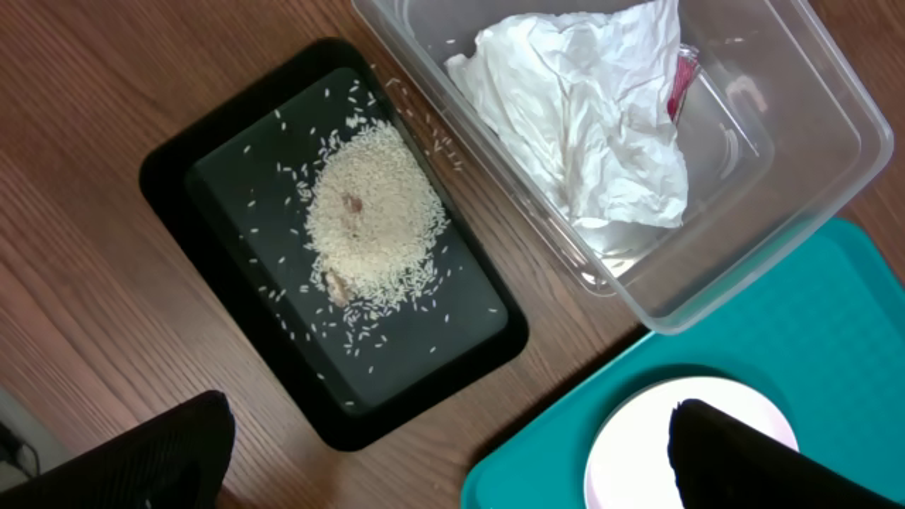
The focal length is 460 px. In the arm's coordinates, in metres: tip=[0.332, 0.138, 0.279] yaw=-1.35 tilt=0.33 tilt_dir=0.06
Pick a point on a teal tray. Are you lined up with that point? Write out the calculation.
Teal tray: pixel (802, 338)
Going straight down, the gripper lands at: (434, 251)
Error right in the image ≈ 0.325 m
Error up in the image ≈ -0.074 m
Image right, in the arm's axes = (cos(yaw), sin(yaw)) = (cos(-1.35), sin(-1.35)) = (0.219, -0.976)
Image up, in the arm's axes = (-sin(yaw), cos(yaw)) = (0.976, 0.219)
Move = error right × image right + error up × image up = 0.325 × (0.219, -0.976) + (-0.074) × (0.976, 0.219) = (-0.001, -0.333) m
Goal = tip + move = (0.332, 0.138) + (-0.001, -0.333) = (0.331, -0.195) m
Length of the move = √((-0.001)² + (-0.333)²) = 0.333 m
Lined up (within 0.02 m)? 0.333 ≥ 0.02, so no
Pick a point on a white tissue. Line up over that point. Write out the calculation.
White tissue: pixel (563, 79)
Going straight down, the gripper lands at: (434, 251)
Error right in the image ≈ 0.089 m
Error up in the image ≈ 0.128 m
Image right, in the arm's axes = (cos(yaw), sin(yaw)) = (cos(-1.35), sin(-1.35)) = (0.219, -0.976)
Image up, in the arm's axes = (-sin(yaw), cos(yaw)) = (0.976, 0.219)
Move = error right × image right + error up × image up = 0.089 × (0.219, -0.976) + 0.128 × (0.976, 0.219) = (0.144, -0.059) m
Goal = tip + move = (0.332, 0.138) + (0.144, -0.059) = (0.476, 0.079) m
Length of the move = √(0.144² + (-0.059)²) = 0.156 m
Lined up before moving (within 0.02 m)? 0.156 ≥ 0.02, so no
